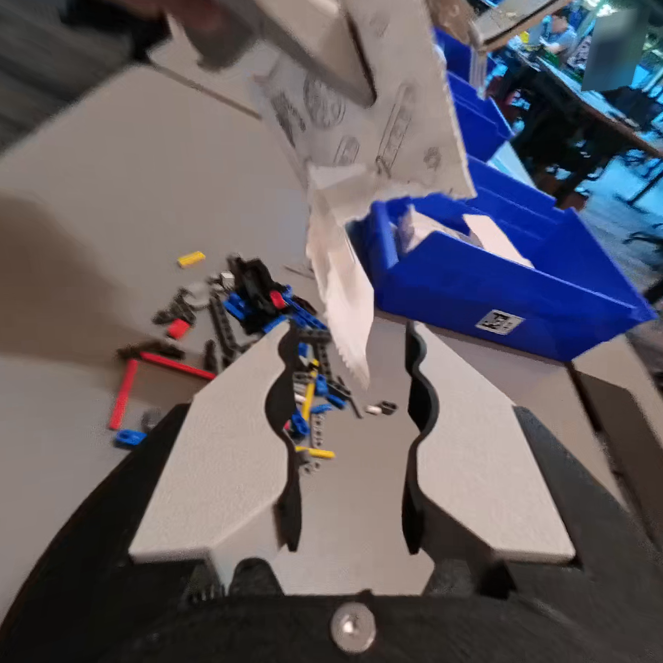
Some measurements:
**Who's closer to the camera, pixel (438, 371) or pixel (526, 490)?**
pixel (526, 490)

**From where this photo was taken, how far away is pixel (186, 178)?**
about 39.9cm

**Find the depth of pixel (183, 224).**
about 35.4cm

